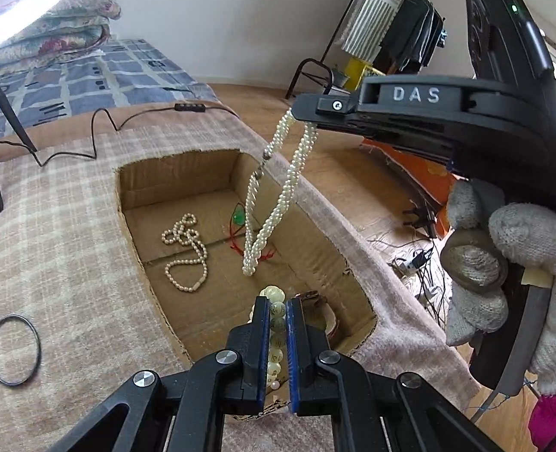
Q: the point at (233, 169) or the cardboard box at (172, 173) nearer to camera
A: The cardboard box at (172, 173)
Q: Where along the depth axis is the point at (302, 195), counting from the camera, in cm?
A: Approx. 40.6 cm
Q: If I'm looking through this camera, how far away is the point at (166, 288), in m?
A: Approx. 0.230 m
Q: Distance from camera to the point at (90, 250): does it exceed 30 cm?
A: No
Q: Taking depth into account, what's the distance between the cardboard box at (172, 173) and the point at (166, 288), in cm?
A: Approx. 13.4 cm
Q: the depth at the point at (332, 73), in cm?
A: Approx. 170.1 cm
